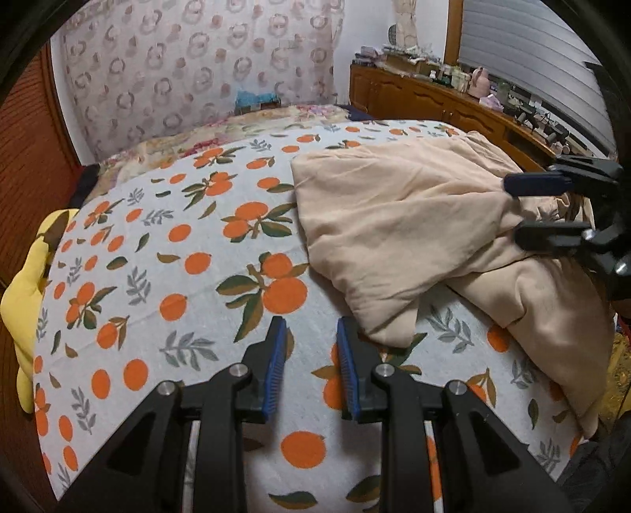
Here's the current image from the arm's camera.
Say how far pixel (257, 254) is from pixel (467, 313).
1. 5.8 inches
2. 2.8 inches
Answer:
1
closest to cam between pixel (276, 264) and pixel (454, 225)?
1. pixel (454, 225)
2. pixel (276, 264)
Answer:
1
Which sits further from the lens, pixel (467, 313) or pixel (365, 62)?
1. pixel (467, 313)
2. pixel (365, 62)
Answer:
2
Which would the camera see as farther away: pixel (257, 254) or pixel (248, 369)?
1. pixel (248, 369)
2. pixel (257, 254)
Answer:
2
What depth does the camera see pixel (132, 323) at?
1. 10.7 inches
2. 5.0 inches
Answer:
2
